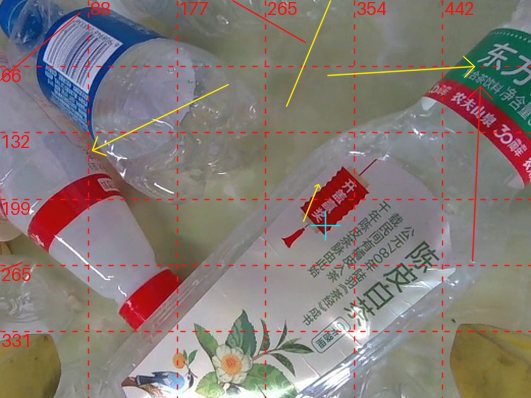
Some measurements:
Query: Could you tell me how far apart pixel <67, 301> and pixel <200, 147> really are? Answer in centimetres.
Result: My estimate is 14.1 centimetres.
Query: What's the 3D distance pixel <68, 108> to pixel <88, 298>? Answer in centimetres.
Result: Approximately 11.3 centimetres.
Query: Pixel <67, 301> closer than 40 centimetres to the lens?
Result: yep
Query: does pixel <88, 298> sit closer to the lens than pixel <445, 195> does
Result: nope
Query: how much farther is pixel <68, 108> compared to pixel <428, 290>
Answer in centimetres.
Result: 5.7 centimetres, approximately.
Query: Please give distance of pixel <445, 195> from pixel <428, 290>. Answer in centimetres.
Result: Looks like 2.5 centimetres.
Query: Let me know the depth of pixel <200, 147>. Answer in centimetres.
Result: Maybe 15.5 centimetres.
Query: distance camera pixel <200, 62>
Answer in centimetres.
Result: Depth: 14.9 centimetres.
